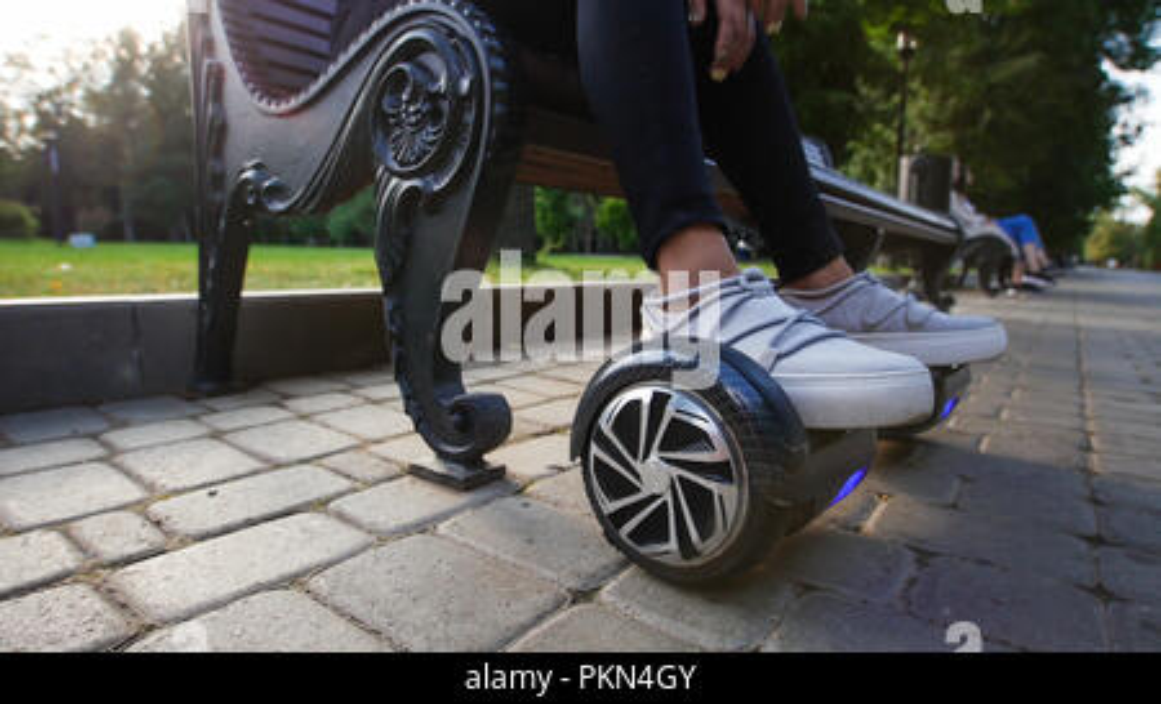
1. How much jaw opening does the decorative metal scrollwork at pixel 426,109 require (m)?
about 0.098m
2. Distance, the white sneaker at pixel 801,354 to the decorative metal scrollwork at pixel 426,109 (m)?
about 0.422m
3. Estimate the actual length of the stone paving block at pixel 437,596. (in m)
about 0.184m
4. What's the depth to the white sneaker at pixel 801,354 (m)?
about 0.585m
